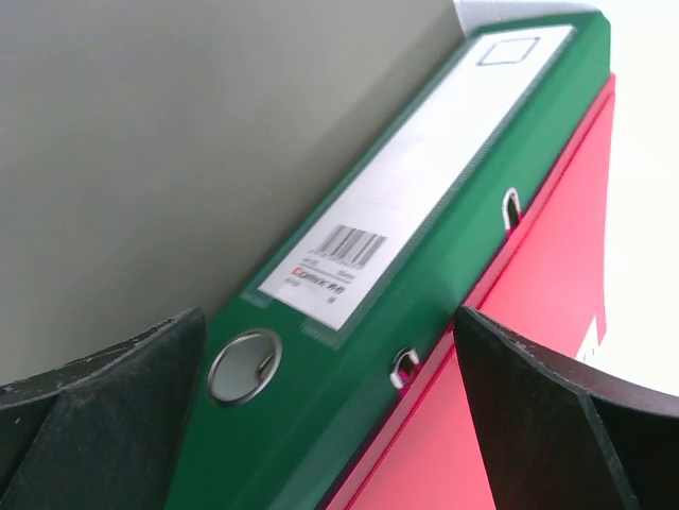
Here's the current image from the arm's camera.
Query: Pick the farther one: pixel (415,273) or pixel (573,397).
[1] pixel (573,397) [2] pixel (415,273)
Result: 2
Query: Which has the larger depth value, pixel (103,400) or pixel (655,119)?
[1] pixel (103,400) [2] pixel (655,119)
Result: 2
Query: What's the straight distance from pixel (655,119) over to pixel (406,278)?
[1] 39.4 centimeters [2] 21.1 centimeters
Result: 2
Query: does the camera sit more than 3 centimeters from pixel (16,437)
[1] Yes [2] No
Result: 1
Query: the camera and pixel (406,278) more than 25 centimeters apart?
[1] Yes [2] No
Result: 2
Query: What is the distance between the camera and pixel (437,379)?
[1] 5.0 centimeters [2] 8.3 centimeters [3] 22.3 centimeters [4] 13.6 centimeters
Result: 4
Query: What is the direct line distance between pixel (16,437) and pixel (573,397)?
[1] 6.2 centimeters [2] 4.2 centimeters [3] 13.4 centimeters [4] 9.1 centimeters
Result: 4
